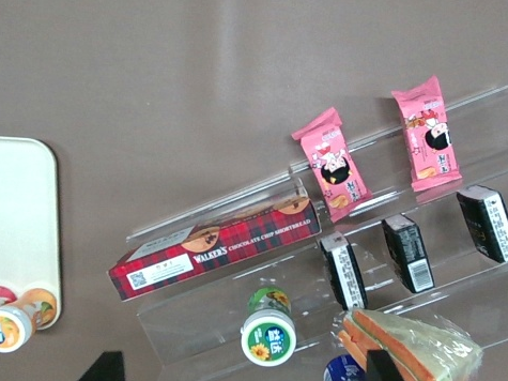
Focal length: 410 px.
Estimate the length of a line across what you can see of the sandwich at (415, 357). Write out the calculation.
Real size ≈ 13.0 cm
Edge pixels: (339, 338), (474, 372)
Size in pixels = √((474 - 339)² + (372 - 338)²) = 139 px
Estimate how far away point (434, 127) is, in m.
0.469
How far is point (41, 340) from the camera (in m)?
0.591
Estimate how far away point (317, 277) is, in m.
0.536
